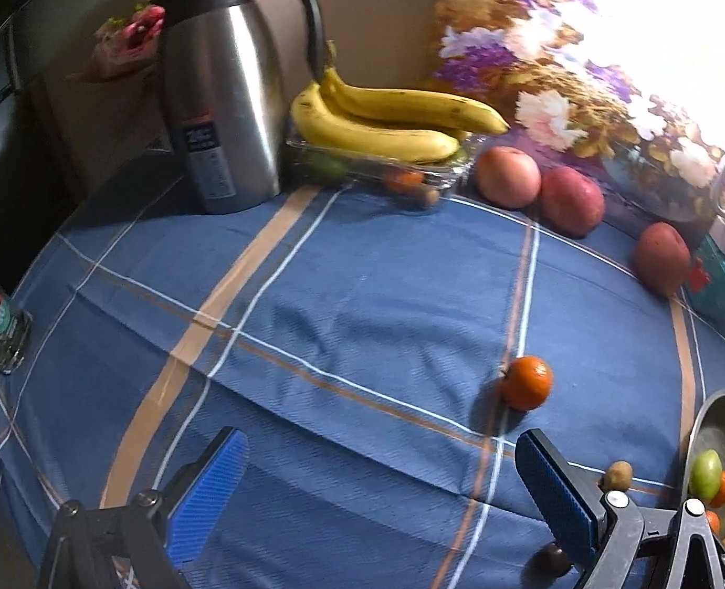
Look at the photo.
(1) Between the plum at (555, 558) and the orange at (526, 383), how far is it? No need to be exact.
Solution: Estimated: 5 inches.
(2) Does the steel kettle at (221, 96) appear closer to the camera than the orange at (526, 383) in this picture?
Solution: No
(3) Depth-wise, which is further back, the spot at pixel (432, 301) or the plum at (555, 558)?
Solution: The spot at pixel (432, 301), I'd say.
